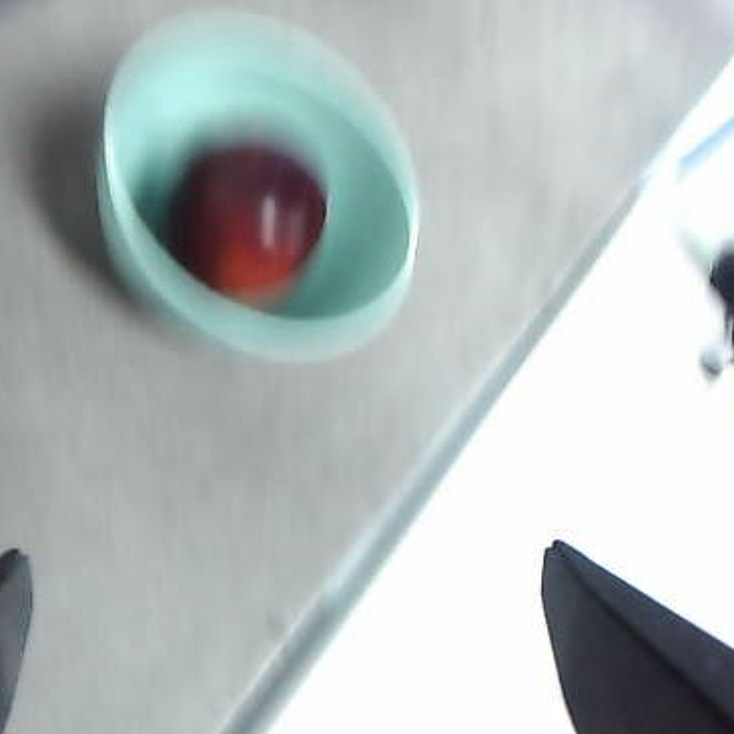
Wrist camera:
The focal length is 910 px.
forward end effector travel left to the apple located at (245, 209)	7.7 inches
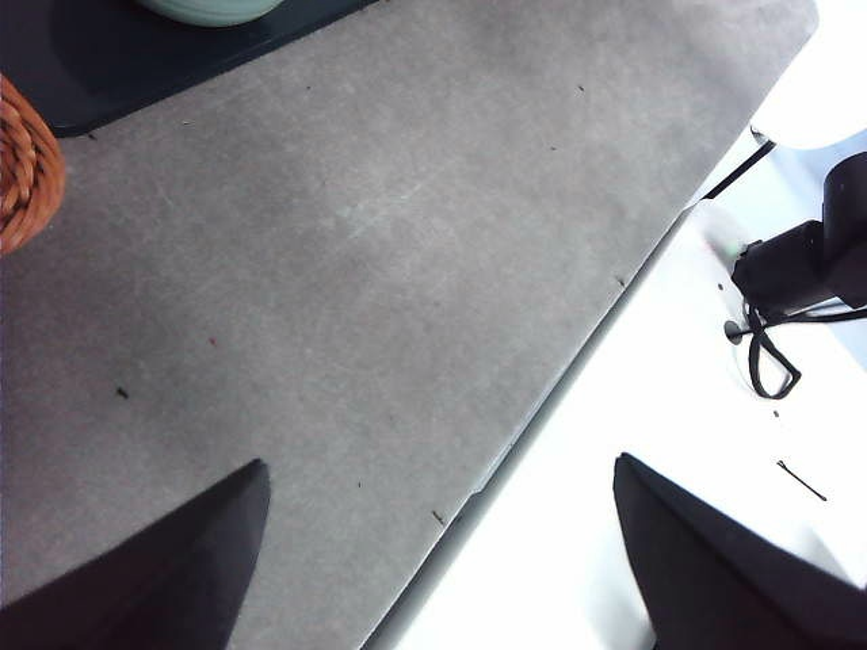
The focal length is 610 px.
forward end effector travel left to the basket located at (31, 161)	4.5 inches
